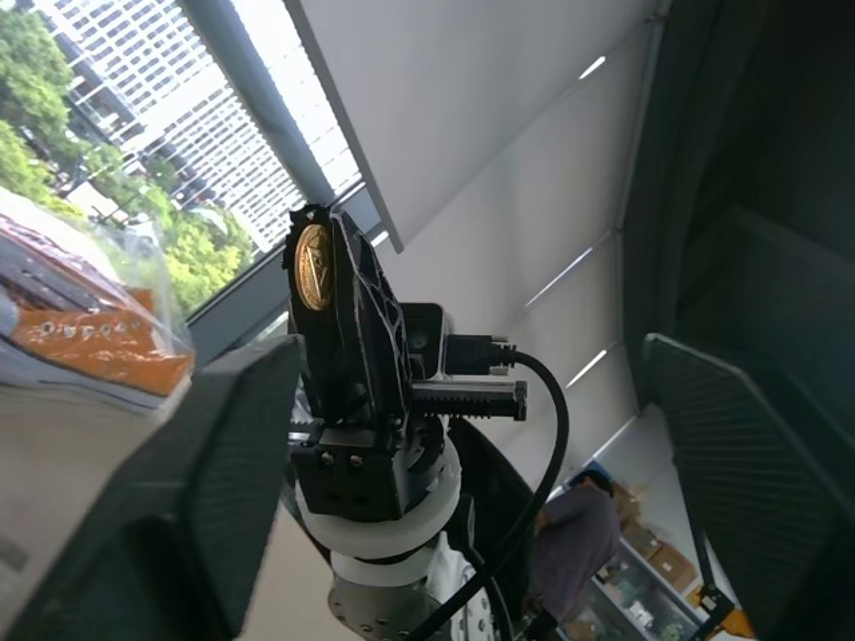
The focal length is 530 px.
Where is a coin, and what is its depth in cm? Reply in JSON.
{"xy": [313, 265], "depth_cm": 15.5}
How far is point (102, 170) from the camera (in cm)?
130.9
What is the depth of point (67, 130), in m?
1.215
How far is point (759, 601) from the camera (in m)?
0.073
